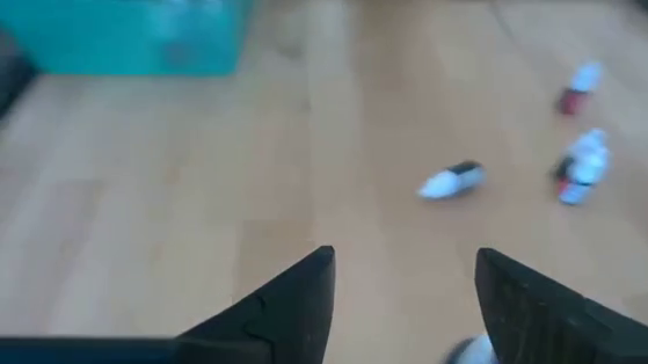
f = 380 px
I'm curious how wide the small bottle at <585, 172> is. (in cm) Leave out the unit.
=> 2
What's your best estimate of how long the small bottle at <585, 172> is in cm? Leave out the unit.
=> 5
